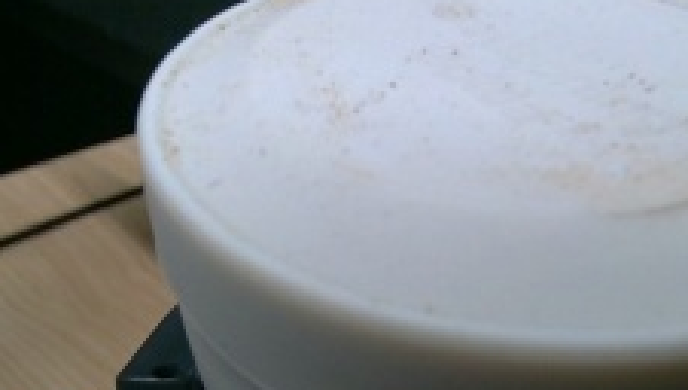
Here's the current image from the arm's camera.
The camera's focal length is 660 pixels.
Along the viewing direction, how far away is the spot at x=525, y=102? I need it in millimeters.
Around 61 millimeters.

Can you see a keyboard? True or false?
false

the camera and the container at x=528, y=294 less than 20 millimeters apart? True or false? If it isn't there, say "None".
false

